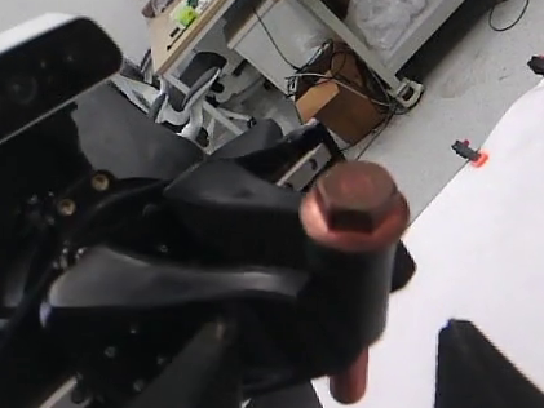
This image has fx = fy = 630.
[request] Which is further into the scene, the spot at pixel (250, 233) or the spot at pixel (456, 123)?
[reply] the spot at pixel (456, 123)
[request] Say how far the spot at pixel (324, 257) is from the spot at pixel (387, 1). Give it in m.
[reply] 2.81 meters
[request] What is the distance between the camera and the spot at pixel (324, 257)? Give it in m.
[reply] 0.12 meters
